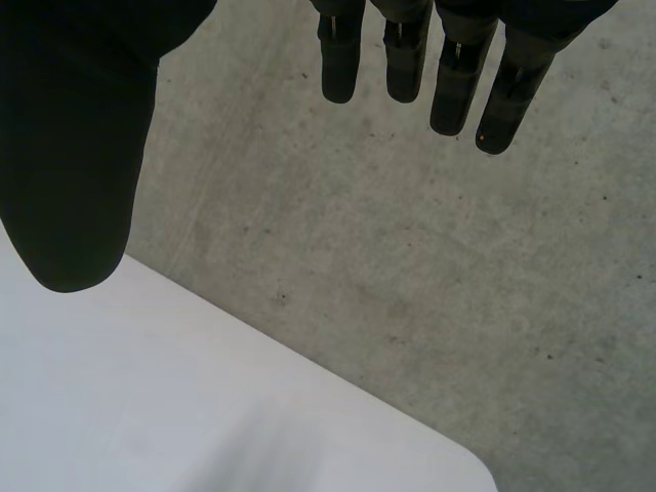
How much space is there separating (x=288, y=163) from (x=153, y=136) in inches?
9.87

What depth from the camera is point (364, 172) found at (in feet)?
2.15

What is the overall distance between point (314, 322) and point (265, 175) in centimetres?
26.6

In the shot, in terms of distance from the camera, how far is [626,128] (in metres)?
0.58

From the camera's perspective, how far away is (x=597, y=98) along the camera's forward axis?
0.58 metres

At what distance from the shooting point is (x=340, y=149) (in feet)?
2.16

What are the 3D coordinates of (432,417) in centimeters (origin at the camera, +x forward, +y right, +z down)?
(69.2, 18.5, 30.1)

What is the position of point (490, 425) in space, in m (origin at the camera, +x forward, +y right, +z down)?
(0.676, 0.280, 0.309)

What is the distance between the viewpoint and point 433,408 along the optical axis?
69.0 centimetres

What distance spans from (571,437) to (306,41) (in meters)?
0.77

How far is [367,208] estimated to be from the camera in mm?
663

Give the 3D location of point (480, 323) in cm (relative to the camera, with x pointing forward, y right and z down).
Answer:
(65.7, 25.4, 13.2)

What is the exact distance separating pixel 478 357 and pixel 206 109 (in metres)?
0.62

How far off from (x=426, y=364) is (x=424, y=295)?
0.12 meters

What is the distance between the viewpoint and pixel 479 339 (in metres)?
0.66

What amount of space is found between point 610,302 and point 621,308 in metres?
0.02

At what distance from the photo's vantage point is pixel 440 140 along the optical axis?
0.63 m

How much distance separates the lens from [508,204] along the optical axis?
625mm
